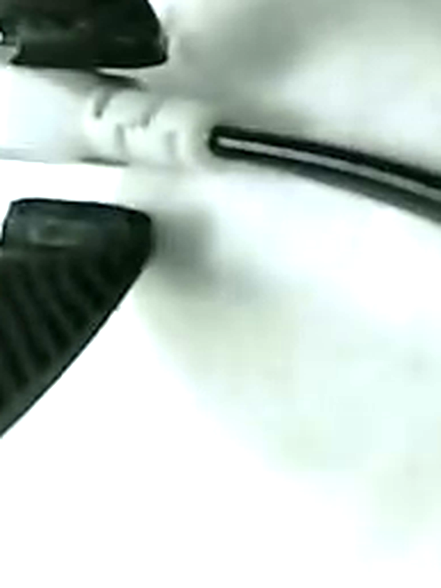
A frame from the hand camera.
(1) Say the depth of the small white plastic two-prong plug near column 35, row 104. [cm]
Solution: 12.1 centimetres, roughly.
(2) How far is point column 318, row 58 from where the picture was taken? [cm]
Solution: It's 10.0 centimetres away.
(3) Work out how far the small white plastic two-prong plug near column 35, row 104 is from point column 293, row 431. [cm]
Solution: I get 5.4 centimetres.
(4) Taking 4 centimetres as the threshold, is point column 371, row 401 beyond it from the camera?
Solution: yes
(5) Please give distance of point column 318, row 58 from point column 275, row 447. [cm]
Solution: 3.7 centimetres or so.
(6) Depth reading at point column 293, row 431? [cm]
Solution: 9.0 centimetres.
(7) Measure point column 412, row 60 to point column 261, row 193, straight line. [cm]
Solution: Just about 2.1 centimetres.
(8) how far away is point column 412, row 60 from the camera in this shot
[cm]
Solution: Its depth is about 8.9 centimetres.
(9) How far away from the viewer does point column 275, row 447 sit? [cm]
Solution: It's roughly 9.1 centimetres from the lens.
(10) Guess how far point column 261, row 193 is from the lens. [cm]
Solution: Estimated at 10.2 centimetres.
